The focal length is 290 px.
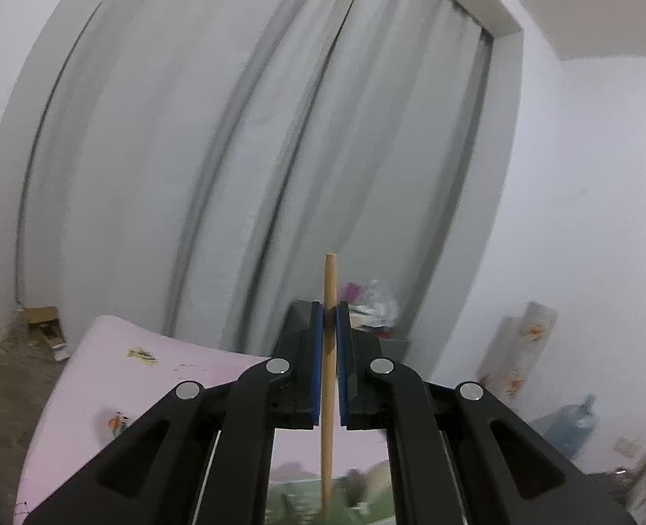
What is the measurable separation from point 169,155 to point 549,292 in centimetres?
206.5

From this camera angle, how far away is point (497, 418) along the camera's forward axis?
0.053m

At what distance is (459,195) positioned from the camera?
149.8cm

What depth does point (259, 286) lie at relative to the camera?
1148mm

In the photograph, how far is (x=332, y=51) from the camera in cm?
97.1

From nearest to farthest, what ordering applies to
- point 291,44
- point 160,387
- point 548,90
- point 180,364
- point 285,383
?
point 285,383 < point 160,387 < point 180,364 < point 291,44 < point 548,90

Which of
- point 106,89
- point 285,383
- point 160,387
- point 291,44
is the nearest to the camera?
point 285,383

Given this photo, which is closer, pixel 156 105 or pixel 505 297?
pixel 156 105

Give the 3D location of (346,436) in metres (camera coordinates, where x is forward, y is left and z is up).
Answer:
(0.476, -0.042, -0.333)

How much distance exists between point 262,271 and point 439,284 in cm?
93.8

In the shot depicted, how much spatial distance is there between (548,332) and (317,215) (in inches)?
53.78

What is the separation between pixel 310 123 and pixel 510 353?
158.4 cm

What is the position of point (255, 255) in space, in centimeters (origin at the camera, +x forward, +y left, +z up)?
(111.4, 26.6, 2.4)

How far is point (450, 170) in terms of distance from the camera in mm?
1521

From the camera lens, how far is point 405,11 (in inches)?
40.61

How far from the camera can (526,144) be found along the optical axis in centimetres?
121.4

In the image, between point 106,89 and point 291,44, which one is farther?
point 291,44

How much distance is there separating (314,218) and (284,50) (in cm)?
71.5

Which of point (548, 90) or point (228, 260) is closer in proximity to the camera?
point (228, 260)

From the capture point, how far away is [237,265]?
1015 millimetres

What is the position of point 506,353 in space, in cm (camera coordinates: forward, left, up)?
(139.5, -107.3, -55.9)

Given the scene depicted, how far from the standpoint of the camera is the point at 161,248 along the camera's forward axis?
0.913 meters

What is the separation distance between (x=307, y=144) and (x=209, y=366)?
84.4 cm
